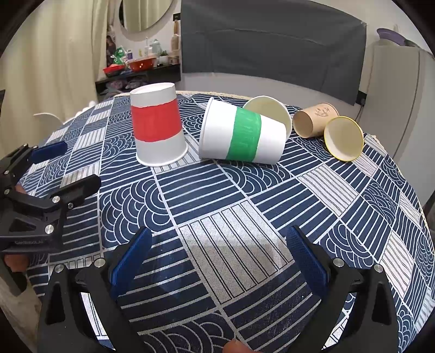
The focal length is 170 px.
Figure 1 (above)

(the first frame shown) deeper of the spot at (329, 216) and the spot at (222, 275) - the spot at (329, 216)
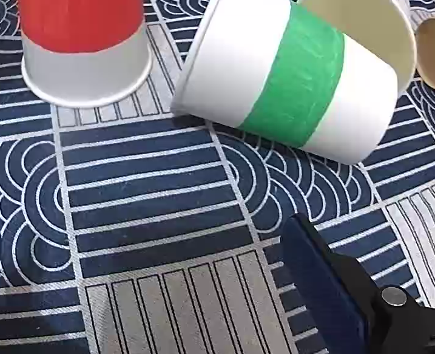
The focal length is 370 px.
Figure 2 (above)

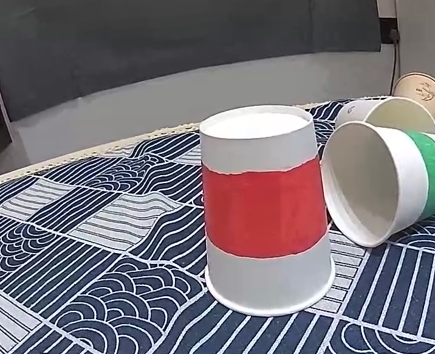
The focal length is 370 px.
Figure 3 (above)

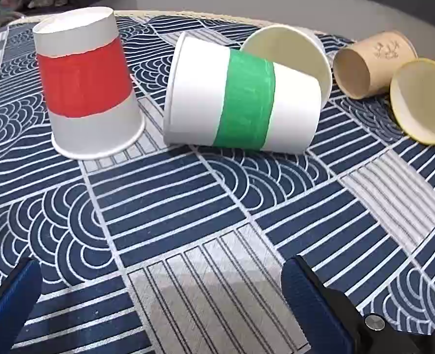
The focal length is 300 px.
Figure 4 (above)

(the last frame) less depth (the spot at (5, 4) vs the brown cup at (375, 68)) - the brown cup at (375, 68)
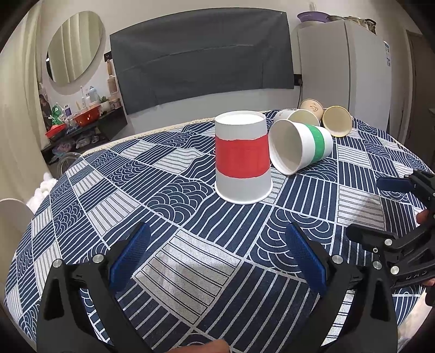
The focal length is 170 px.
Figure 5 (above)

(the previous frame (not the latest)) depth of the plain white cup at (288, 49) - 20 centimeters
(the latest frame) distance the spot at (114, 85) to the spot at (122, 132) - 34 centimeters
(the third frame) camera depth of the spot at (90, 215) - 31 centimeters
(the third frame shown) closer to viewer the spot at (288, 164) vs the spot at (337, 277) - the spot at (288, 164)
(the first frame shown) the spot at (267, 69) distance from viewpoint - 78 centimeters
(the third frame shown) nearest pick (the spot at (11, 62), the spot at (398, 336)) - the spot at (398, 336)
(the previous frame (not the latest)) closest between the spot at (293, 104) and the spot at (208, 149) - the spot at (293, 104)
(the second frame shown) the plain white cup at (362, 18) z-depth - 17 centimeters
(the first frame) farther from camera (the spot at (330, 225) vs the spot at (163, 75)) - the spot at (163, 75)
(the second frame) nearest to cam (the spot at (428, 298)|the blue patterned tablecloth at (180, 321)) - the blue patterned tablecloth at (180, 321)
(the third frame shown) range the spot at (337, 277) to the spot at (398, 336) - 5 centimeters
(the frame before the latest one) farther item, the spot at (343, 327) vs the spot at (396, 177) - the spot at (396, 177)
